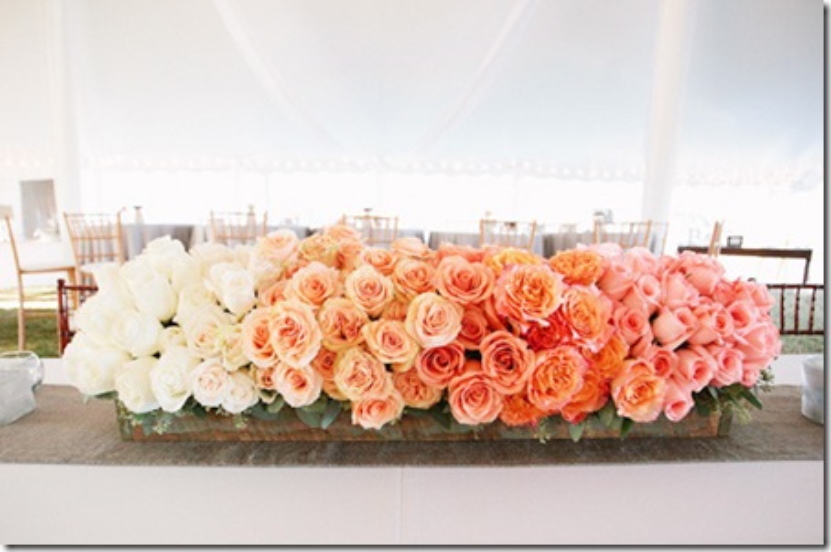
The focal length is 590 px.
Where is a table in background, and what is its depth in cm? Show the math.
Location: (758, 253)
Endpoints: (679, 245), (809, 258)
Apparent size = sqrt((809 - 679)^2 + (258 - 245)^2) = 131 px
Actual size: about 94.2 cm
Distance from the camera = focal length * actual size / apparent size = 590 * 94.2 / 131 = 424.3 cm
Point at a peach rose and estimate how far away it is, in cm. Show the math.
Location: (295, 333)
Endpoints: (288, 300), (301, 366)
Apparent size = sqrt((301 - 288)^2 + (366 - 300)^2) = 67 px
Actual size: about 6.8 cm
Distance from the camera = focal length * actual size / apparent size = 590 * 6.8 / 67 = 59.9 cm
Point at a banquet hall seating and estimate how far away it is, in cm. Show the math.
Location: (94, 242)
Endpoints: (90, 284), (97, 212)
Apparent size = sqrt((97 - 90)^2 + (284 - 212)^2) = 72 px
Actual size: about 47.1 cm
Distance from the camera = focal length * actual size / apparent size = 590 * 47.1 / 72 = 386.0 cm
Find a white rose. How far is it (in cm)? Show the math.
Location: (92, 364)
Endpoints: (66, 350), (114, 377)
Apparent size = sqrt((114 - 66)^2 + (377 - 350)^2) = 55 px
Actual size: about 6.0 cm
Distance from the camera = focal length * actual size / apparent size = 590 * 6.0 / 55 = 64.4 cm
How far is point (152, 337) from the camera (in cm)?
64.7
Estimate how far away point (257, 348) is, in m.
0.614
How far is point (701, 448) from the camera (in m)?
0.736
